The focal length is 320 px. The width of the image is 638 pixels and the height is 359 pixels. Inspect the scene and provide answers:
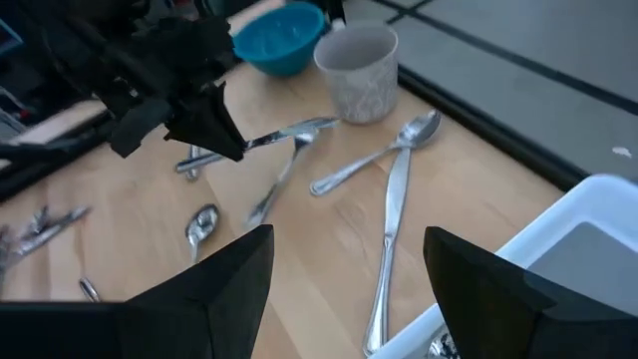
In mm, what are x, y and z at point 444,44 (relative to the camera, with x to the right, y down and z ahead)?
(724, -807, 1884)

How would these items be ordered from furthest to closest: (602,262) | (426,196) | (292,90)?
(292,90) → (426,196) → (602,262)

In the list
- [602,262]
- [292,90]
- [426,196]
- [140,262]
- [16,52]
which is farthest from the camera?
[16,52]

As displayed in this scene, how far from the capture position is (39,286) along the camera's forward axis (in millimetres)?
416

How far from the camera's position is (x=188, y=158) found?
489 mm

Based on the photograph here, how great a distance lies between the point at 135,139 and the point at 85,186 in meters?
0.340

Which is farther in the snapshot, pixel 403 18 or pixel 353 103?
pixel 403 18

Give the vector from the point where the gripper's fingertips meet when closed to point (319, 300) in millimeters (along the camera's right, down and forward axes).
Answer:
(-12, 99, 209)

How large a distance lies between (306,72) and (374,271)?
0.361m

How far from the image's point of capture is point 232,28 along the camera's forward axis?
688mm

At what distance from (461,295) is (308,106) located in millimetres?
436

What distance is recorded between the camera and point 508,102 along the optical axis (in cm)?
150.9

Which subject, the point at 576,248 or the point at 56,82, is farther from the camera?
the point at 56,82

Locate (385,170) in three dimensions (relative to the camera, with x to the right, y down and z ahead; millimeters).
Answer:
(78, -14, 389)

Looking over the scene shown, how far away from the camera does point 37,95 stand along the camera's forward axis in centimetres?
222.0

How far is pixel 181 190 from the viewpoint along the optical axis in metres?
0.454

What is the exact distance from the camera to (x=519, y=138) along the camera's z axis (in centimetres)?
35.0

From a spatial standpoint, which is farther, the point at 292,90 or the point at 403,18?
the point at 403,18

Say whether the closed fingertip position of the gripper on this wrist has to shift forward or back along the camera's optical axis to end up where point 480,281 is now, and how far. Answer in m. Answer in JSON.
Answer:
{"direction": "back", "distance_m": 0.034}

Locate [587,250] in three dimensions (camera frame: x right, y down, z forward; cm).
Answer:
(23.5, 6.1, 28.2)

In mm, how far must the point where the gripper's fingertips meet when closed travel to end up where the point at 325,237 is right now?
252

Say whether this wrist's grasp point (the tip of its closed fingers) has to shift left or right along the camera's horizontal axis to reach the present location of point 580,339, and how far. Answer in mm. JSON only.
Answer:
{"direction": "right", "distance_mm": 31}

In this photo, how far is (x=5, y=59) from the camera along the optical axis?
2.014 metres

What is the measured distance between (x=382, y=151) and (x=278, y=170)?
0.452 feet

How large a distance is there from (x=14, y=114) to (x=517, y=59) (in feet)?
10.314

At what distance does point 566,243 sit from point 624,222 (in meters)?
0.046

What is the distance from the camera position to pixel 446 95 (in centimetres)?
41.5
